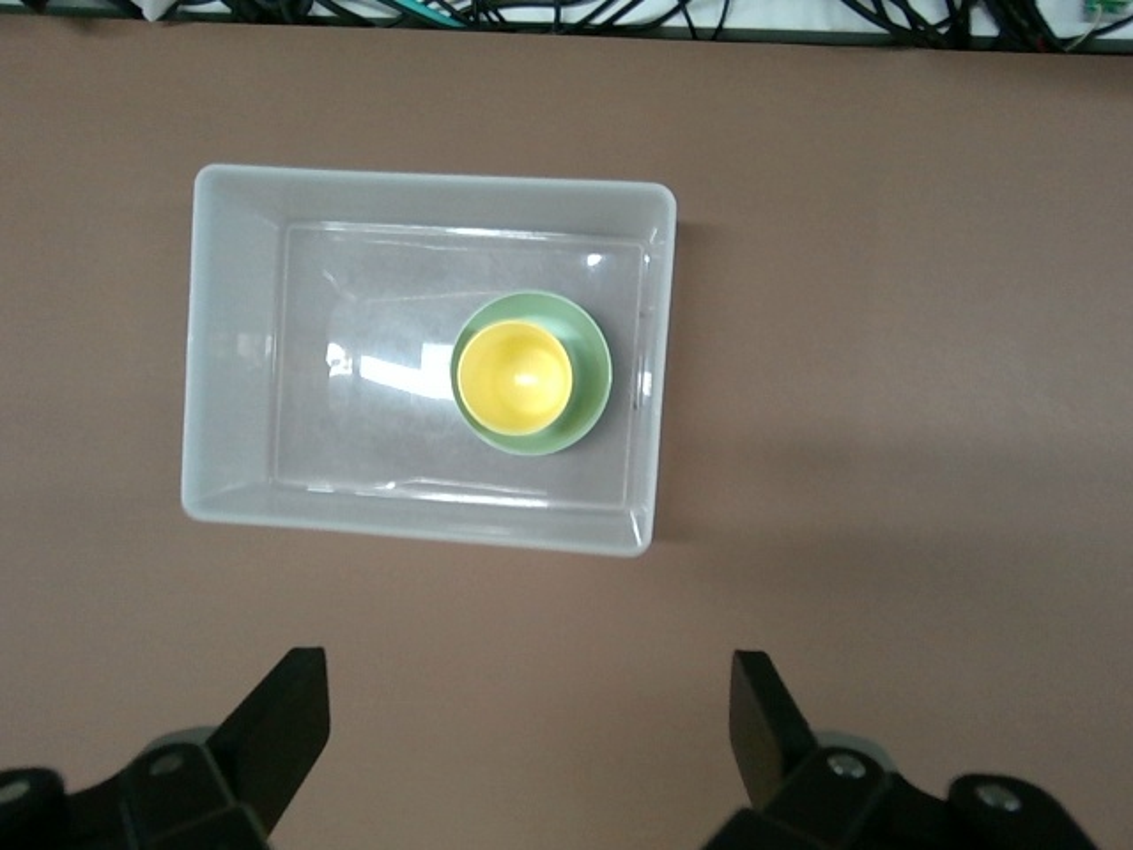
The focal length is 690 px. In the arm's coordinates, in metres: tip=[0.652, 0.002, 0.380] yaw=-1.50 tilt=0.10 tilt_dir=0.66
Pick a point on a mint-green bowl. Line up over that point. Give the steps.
Mint-green bowl: at (572, 326)
Where the gripper would land: (588, 509)
Error right in the image: about -0.006 m
Error up in the image: about 0.139 m
Image right, in the arm's axes = (cos(yaw), sin(yaw)) = (cos(-1.50), sin(-1.50)) = (0.071, -0.997)
Image up, in the arm's axes = (-sin(yaw), cos(yaw)) = (0.997, 0.071)
Move = error right * image right + error up * image up = -0.006 * (0.071, -0.997) + 0.139 * (0.997, 0.071) = (0.138, 0.016) m
Goal = tip + move = (0.652, 0.002) + (0.138, 0.016) = (0.790, 0.018) m
Length of the move = sqrt(0.138^2 + 0.016^2) = 0.139 m
Lined up before the move (within 0.02 m)? 0.139 >= 0.02, so no
